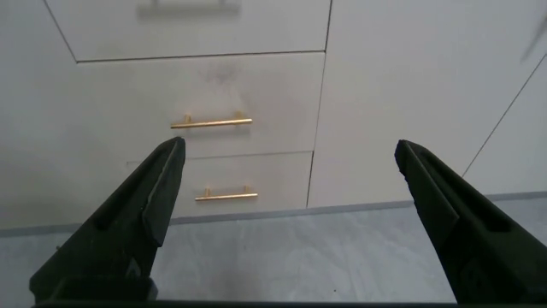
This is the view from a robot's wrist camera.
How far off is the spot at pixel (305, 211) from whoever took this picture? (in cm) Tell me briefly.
The camera sees the spot at pixel (305, 211) at a depth of 79.7 centimeters.

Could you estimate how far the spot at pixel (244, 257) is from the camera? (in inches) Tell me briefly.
The spot at pixel (244, 257) sits 28.3 inches from the camera.

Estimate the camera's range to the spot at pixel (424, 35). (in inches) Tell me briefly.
The range from the camera to the spot at pixel (424, 35) is 17.1 inches.

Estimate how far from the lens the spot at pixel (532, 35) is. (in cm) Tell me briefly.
Measured from the camera, the spot at pixel (532, 35) is 45.5 centimeters away.

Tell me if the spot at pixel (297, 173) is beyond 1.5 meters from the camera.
No.

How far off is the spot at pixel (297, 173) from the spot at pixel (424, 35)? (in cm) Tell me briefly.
The spot at pixel (424, 35) and the spot at pixel (297, 173) are 34.5 centimeters apart.

